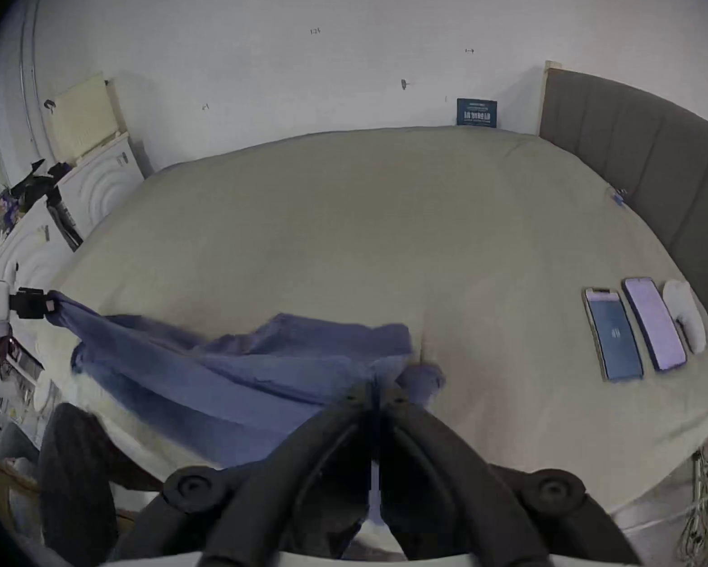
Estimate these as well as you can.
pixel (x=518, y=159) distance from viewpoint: 0.558 meters
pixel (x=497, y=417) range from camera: 0.208 meters
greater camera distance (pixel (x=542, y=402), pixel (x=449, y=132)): Pixel (x=449, y=132)
